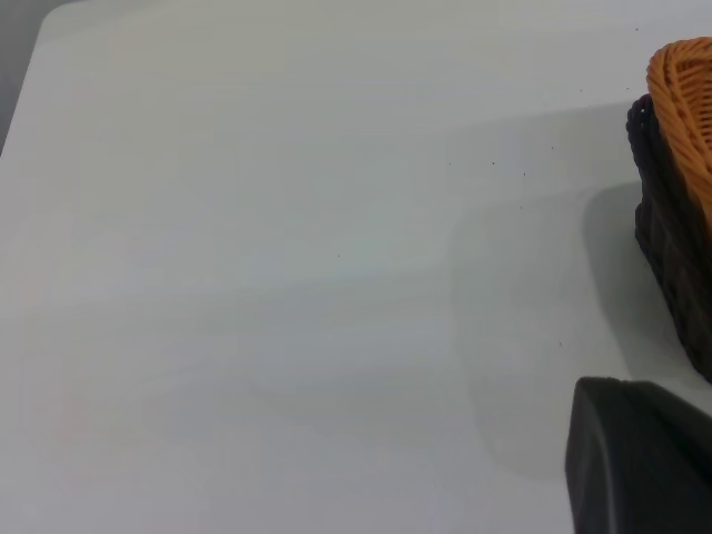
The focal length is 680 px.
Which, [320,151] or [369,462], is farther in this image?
[320,151]

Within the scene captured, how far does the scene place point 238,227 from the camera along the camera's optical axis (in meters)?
0.511

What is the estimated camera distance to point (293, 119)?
569 mm

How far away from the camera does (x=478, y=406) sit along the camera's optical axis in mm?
423

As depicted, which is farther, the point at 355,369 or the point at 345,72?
the point at 345,72

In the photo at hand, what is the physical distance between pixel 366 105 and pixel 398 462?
11.97 inches

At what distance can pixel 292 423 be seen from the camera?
0.425 m

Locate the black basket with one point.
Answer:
[668,246]

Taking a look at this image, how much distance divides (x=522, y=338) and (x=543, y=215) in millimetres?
104

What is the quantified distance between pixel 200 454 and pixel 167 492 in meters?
0.028

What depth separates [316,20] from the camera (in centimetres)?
63.6

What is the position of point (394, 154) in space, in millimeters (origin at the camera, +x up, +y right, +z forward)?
(96, 25, 541)

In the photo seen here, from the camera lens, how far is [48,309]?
0.480 meters

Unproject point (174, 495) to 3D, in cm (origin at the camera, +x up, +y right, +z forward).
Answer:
(-13.0, -11.1, 40.4)

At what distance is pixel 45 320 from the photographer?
0.475m

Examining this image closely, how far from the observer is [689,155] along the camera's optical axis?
0.370 metres

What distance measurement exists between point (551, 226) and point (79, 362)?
33.9cm
